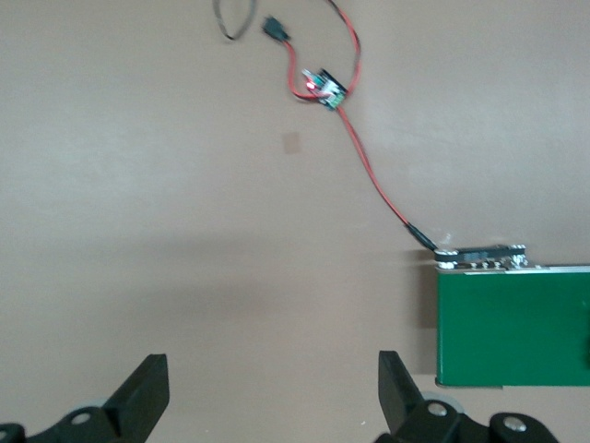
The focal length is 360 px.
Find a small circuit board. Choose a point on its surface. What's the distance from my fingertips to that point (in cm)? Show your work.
Where the fingertips would meet: pixel (275, 360), depth ≈ 16.4 cm
Small circuit board: pixel (323, 85), depth ≈ 49.0 cm
Forward = object depth - fingertip depth = 49.0 - 16.4 = 32.6 cm
Right of the fingertips ≈ 4.5 cm
Down from the fingertips ≈ -25.5 cm
Distance = √(forward² + right² + down²) = √(32.6² + 4.5² + (-25.5)²) = 41.6 cm
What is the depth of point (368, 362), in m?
0.537
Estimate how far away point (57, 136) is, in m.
0.535
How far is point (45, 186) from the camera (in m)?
0.545
